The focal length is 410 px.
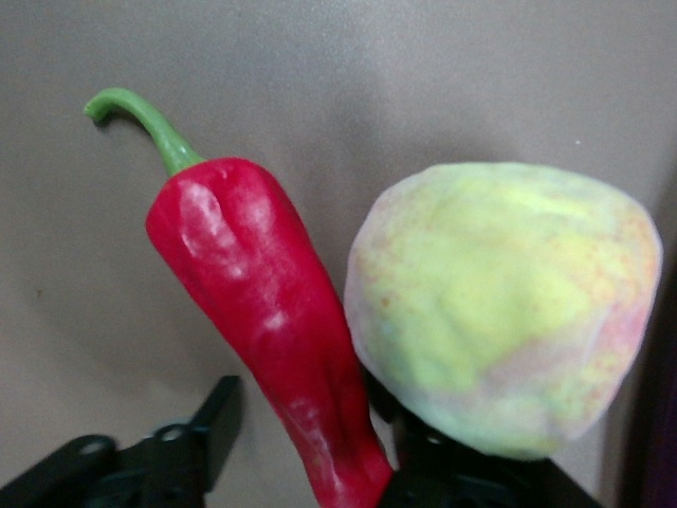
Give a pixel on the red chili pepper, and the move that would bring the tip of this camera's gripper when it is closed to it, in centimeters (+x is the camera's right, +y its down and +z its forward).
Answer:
(254, 286), offset (-1.3, -5.5, -5.5)

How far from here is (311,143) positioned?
13.9 centimetres

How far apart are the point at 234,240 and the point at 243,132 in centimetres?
4.9

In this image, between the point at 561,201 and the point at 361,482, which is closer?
the point at 561,201

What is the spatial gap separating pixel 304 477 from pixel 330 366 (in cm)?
6.8

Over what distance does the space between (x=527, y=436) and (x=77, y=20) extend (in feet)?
0.58

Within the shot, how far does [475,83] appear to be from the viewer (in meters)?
0.14

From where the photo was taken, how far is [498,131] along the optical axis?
137mm

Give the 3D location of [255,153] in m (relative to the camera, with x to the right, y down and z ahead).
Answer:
(-0.029, -0.036, 0.140)

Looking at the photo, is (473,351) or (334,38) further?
(334,38)

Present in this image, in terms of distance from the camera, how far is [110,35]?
0.445 feet

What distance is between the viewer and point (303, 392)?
113 millimetres

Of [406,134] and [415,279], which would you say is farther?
[406,134]

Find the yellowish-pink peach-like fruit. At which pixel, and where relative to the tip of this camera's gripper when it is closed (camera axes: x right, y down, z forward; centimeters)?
(496, 307), offset (3.8, -5.3, -9.1)

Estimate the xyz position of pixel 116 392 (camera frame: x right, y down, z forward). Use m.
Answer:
(-0.085, 0.050, 0.153)

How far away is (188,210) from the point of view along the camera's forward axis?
4.25 inches

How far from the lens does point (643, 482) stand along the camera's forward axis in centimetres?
15.2

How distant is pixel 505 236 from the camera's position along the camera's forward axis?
0.07m

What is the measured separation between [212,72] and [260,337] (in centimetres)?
9.0
